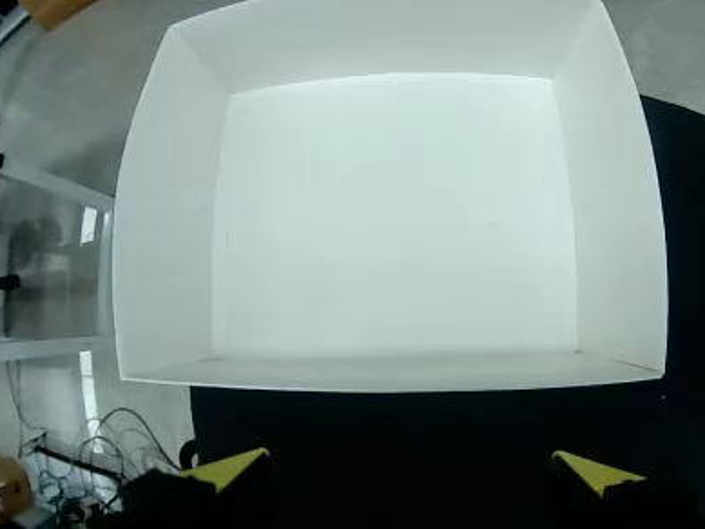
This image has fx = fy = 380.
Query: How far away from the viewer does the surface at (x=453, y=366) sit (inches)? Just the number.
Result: 10.9
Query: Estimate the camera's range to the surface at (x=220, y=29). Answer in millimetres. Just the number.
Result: 309
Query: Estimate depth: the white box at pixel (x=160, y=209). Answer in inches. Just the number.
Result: 11.9
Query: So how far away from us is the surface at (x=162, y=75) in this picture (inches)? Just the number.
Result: 11.3
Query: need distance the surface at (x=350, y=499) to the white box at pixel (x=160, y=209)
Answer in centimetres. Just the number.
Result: 33.0
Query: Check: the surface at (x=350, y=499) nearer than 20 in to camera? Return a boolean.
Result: True
